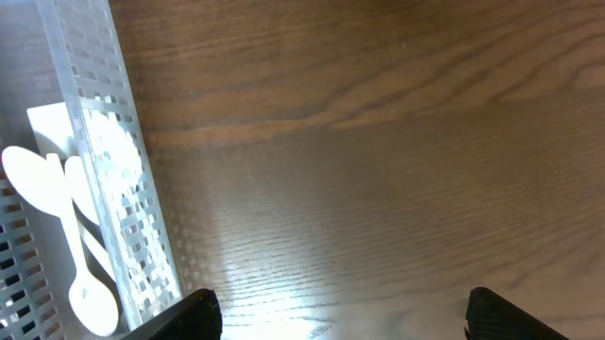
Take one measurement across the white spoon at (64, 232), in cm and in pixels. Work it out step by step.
Physical span ≈ 16.7 cm
Edges: (23, 149), (113, 330)
Apparent span = sqrt((113 - 23)^2 + (330 - 149)^2) = 202 px
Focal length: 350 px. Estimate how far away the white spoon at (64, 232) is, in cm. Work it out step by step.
Distance from the camera = focal length * physical span / apparent span = 350 * 16.7 / 202 = 28.9 cm
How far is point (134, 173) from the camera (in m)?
0.266
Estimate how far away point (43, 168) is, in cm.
27.2
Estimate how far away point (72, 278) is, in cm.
29.6
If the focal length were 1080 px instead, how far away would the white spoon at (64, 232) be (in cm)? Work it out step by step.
Distance from the camera = focal length * physical span / apparent span = 1080 * 16.7 / 202 = 89.3 cm
